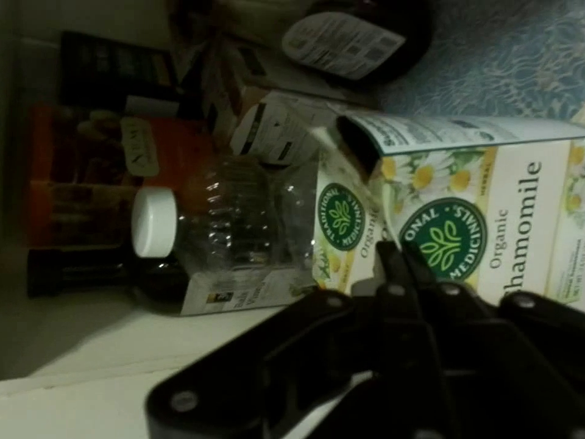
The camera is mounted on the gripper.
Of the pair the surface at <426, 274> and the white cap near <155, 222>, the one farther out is the white cap near <155, 222>.
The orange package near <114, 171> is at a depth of 32 cm.
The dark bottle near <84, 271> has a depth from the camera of 30 cm.
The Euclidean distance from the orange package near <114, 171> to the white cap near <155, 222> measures 10 cm.
